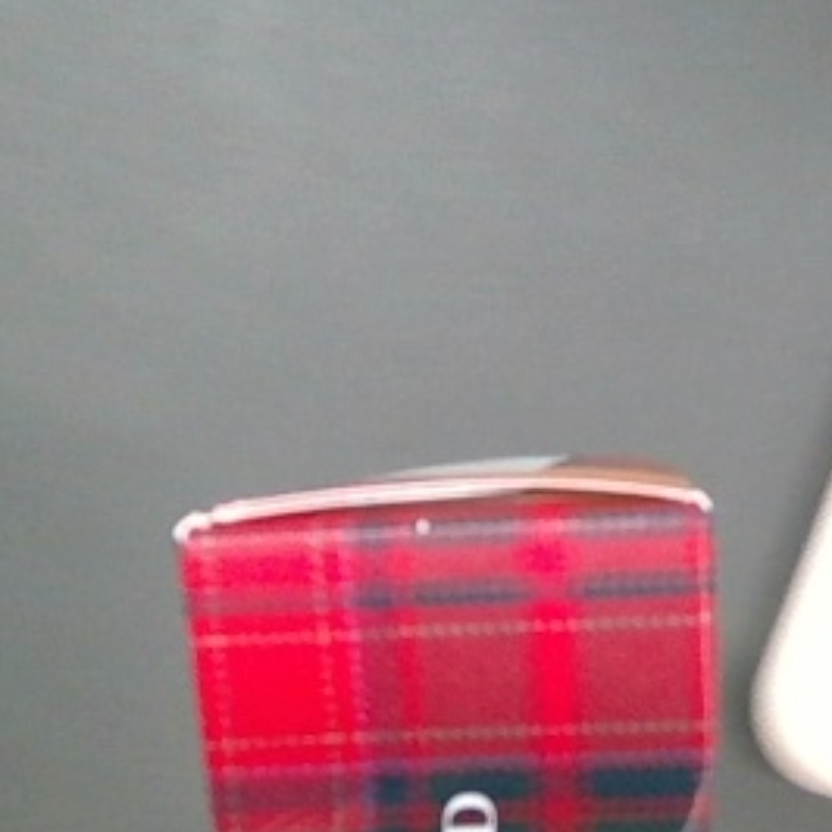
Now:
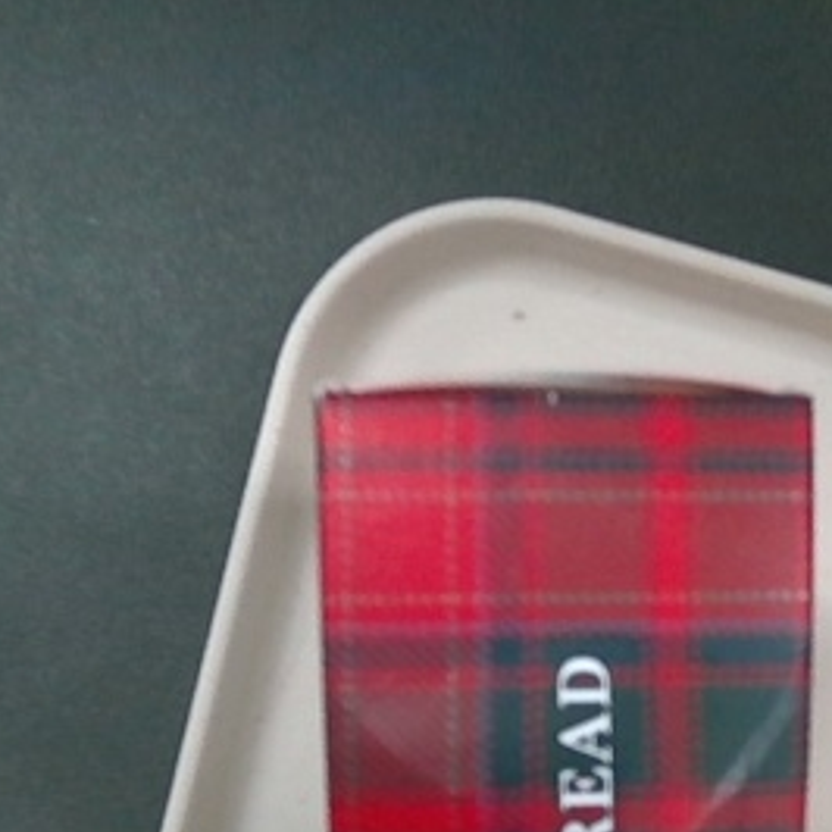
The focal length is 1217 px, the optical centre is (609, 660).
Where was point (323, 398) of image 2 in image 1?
moved
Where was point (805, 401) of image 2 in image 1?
moved
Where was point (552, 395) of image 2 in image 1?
moved
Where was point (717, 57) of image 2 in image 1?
out of view
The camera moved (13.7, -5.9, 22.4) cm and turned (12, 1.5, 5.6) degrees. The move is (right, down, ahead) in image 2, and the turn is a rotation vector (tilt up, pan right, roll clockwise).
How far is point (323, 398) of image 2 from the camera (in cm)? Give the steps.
Match in image 1: it moved, so can't triangulate
Estimated depth: about 10.5 cm
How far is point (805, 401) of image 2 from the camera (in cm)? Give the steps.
Match in image 1: it moved, so can't triangulate
Estimated depth: about 11.0 cm
